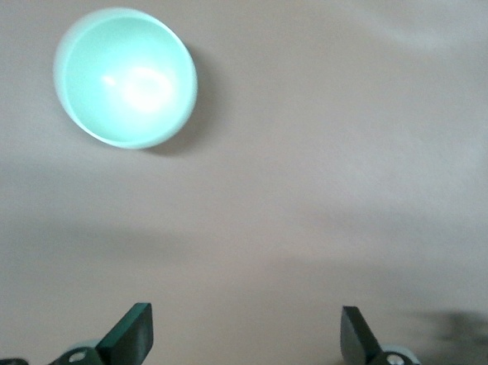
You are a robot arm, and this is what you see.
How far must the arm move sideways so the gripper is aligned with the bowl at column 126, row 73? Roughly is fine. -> 15cm left.
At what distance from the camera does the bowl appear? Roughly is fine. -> 36cm.
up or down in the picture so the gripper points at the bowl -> Up.
